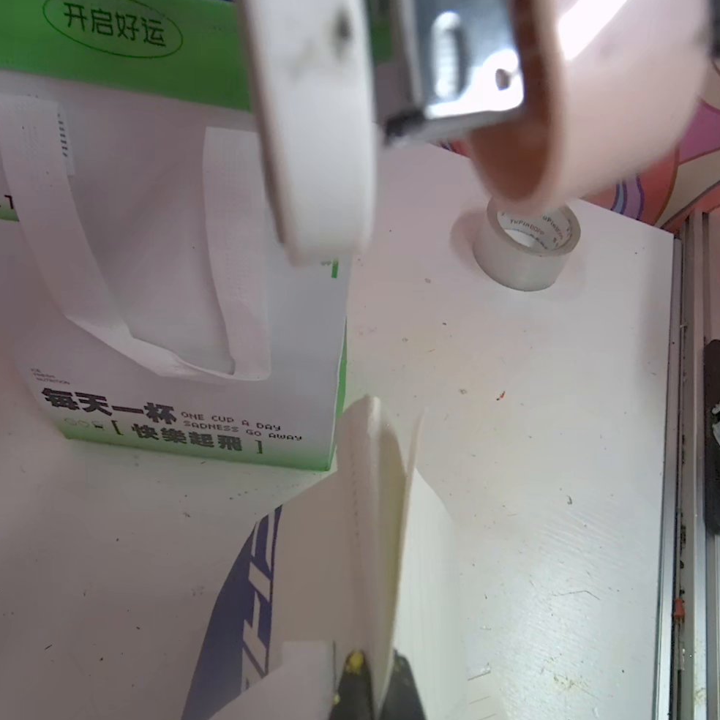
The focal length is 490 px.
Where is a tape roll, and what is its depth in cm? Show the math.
Position in the image: (527, 248)
Opposite edges: (471, 244), (574, 249)
Size in the image = √((574 - 471)² + (249 - 244)²) = 103 px
Actual size ≈ 10.1 cm
Distance from the camera = focal length × actual size / size in the image = 490 × 10.1 / 103 = 48.0 cm
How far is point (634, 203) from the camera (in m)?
0.64
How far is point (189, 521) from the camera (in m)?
0.35
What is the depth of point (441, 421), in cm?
42.3
